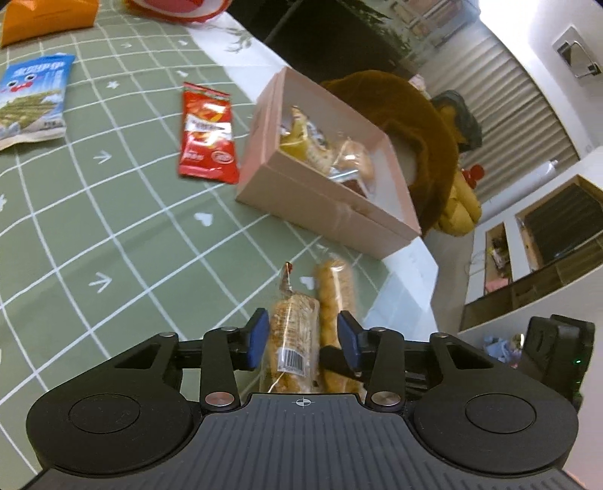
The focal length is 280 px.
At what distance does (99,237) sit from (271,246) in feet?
0.490

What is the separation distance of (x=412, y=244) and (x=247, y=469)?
0.445 meters

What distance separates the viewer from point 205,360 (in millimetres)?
78

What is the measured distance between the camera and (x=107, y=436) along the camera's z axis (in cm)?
4.0

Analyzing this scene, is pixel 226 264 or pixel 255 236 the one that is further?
pixel 255 236

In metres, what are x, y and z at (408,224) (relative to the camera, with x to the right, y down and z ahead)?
(0.129, -0.031, 0.325)

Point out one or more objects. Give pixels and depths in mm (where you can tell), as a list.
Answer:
- round rice cracker pack (292, 339)
- brown plush toy (414, 124): 686 mm
- red snack packet (205, 136): 255 mm
- blue seaweed packet (32, 98)

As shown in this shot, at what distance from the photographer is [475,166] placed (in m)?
2.913

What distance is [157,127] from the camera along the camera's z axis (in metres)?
0.233

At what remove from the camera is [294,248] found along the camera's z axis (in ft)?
0.891

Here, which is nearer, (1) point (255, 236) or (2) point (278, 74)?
(1) point (255, 236)

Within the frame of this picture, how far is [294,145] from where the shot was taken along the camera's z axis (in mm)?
261

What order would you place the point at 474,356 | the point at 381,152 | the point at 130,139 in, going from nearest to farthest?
the point at 474,356 → the point at 130,139 → the point at 381,152

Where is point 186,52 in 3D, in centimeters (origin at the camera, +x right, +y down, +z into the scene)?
(-17.0, -29.0, 31.5)

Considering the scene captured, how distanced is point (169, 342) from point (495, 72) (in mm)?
4836

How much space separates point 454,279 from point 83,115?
9.617 feet

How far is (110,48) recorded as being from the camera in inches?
9.05

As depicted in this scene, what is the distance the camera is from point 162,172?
0.218 metres
